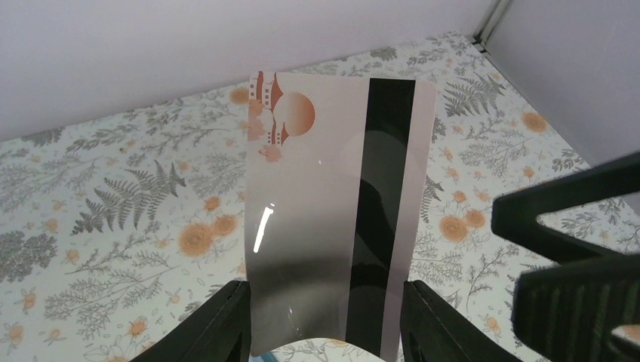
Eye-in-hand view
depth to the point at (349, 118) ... 9 cm
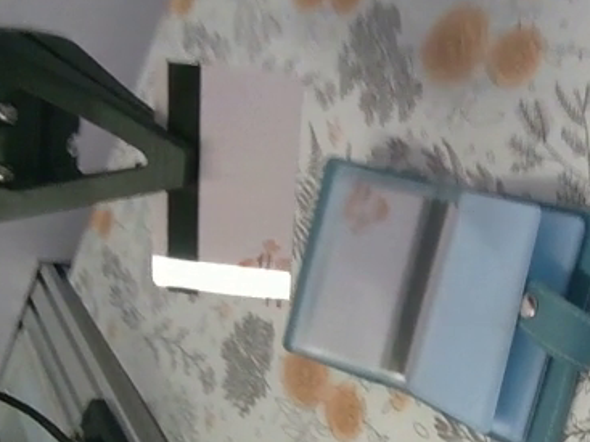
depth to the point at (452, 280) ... 30 cm
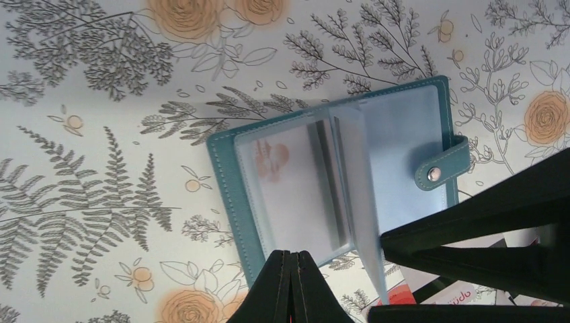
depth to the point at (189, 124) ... 17 cm
